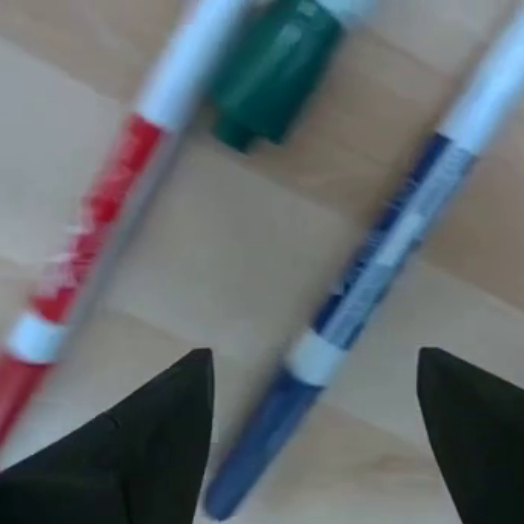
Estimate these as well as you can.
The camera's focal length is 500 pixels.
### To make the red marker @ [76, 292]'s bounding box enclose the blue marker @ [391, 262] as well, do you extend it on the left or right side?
right

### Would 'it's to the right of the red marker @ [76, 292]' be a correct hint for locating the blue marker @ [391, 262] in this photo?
yes

